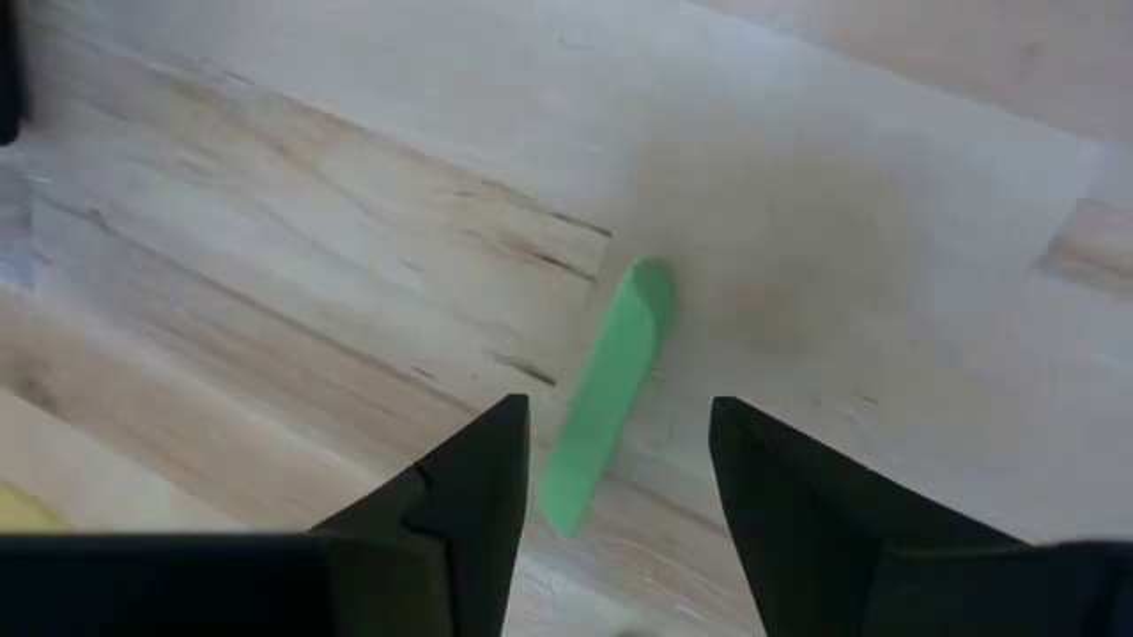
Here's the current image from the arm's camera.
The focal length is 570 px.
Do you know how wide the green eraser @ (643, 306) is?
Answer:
1.3 cm, roughly.
